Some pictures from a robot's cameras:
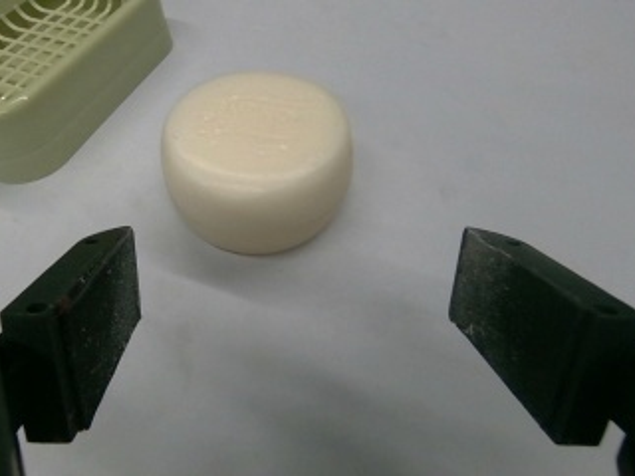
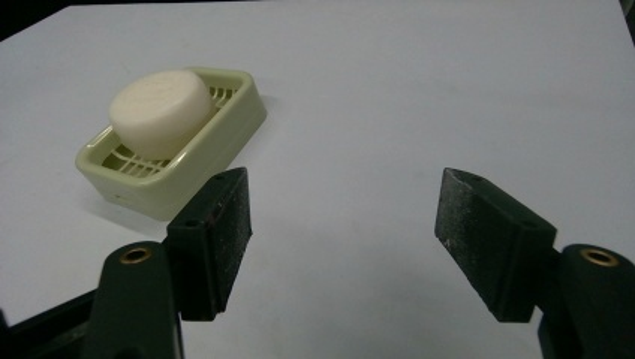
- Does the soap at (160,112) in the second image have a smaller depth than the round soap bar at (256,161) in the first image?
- no
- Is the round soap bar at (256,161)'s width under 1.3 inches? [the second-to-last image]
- no
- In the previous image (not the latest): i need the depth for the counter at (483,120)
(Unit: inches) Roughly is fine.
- about 8 inches
